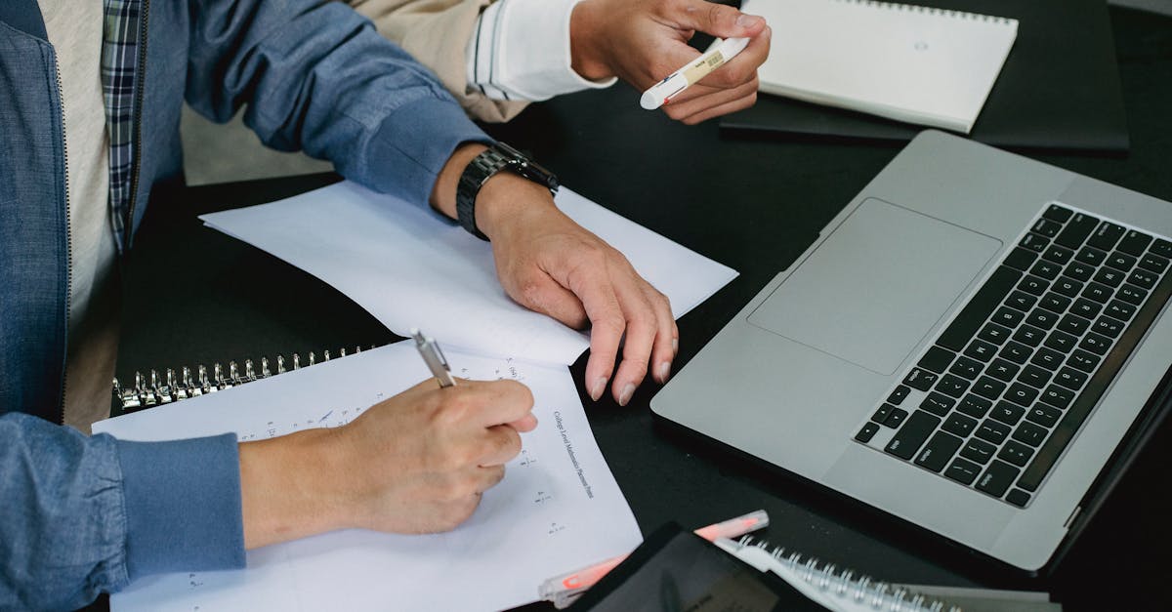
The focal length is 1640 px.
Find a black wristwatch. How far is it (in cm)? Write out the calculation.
Pixel: (486, 173)
Edge pixels: (456, 204), (528, 158)
Span in pixels = √((528 − 456)² + (204 − 158)²) = 85 px
Actual span ≈ 6.2 cm
Distance = focal length × actual span ÷ span in pixels = 1640 × 6.2 ÷ 85 = 119.6 cm
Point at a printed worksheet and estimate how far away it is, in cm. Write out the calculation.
Pixel: (394, 566)
Edge pixels: (94, 430), (623, 501)
Span in pixels = √((623 − 94)² + (501 − 430)²) = 534 px
Actual span ≈ 31.4 cm
Distance = focal length × actual span ÷ span in pixels = 1640 × 31.4 ÷ 534 = 96.4 cm
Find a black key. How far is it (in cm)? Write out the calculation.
Pixel: (979, 308)
Edge pixels: (944, 347), (1013, 268)
Span in pixels = √((1013 − 944)² + (347 − 268)²) = 105 px
Actual span ≈ 6.8 cm
Distance = focal length × actual span ÷ span in pixels = 1640 × 6.8 ÷ 105 = 106.2 cm
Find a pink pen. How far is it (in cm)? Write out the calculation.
Pixel: (597, 571)
Edge pixels: (538, 594), (768, 514)
Span in pixels = √((768 − 538)² + (594 − 514)²) = 244 px
Actual span ≈ 13.6 cm
Distance = focal length × actual span ÷ span in pixels = 1640 × 13.6 ÷ 244 = 91.4 cm
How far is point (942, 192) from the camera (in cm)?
119.3
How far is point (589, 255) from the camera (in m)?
1.102
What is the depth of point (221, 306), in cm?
113.5
